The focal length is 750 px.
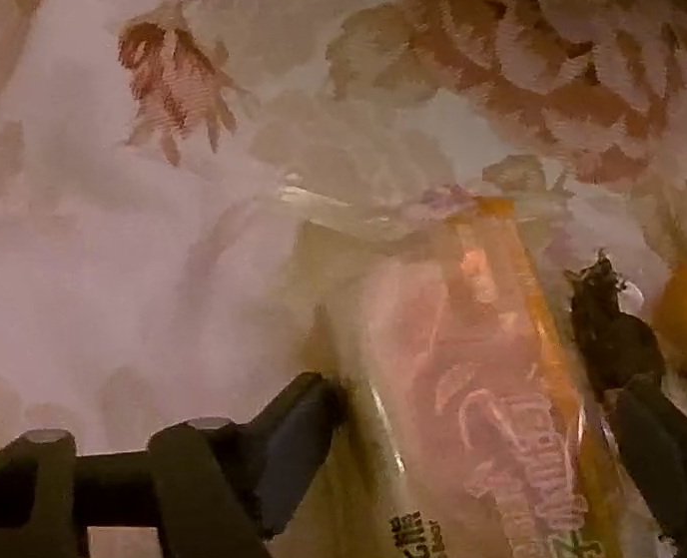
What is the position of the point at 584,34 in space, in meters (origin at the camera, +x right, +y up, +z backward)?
(0.089, 0.092, -0.259)

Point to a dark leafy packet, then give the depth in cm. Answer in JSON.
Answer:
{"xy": [612, 328], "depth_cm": 19.7}

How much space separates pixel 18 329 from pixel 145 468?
8.6 cm

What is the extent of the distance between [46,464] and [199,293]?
102 mm

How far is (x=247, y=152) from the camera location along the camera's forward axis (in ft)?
0.739

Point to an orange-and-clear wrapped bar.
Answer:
(477, 408)

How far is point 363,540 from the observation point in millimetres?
138

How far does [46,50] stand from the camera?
0.208 m

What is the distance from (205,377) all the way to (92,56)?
10.4cm

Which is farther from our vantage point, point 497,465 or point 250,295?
point 250,295

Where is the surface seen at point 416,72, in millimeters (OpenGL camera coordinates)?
(25, 73, -257)

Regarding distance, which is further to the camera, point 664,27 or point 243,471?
point 664,27

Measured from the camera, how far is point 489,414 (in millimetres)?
140

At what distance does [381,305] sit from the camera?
0.502 ft

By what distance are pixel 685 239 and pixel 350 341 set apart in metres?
0.163

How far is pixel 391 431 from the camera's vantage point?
13.8 cm

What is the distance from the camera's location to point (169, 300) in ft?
0.612

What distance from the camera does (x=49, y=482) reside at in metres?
0.087

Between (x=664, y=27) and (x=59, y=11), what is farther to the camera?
(x=664, y=27)
